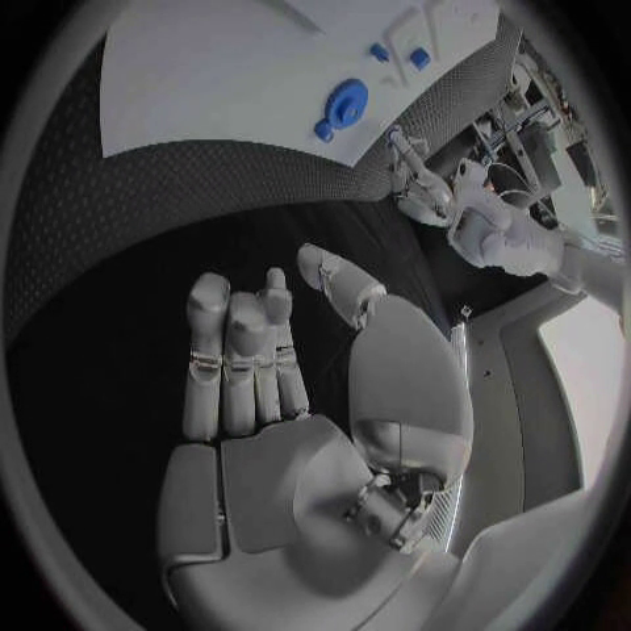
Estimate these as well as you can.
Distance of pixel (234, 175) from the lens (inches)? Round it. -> 7 inches.
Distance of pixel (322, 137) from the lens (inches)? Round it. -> 7 inches.
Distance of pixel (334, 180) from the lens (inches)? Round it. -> 13 inches.
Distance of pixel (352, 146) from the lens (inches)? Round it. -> 10 inches.
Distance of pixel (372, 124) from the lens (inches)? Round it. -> 9 inches.
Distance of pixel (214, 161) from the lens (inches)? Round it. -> 6 inches.
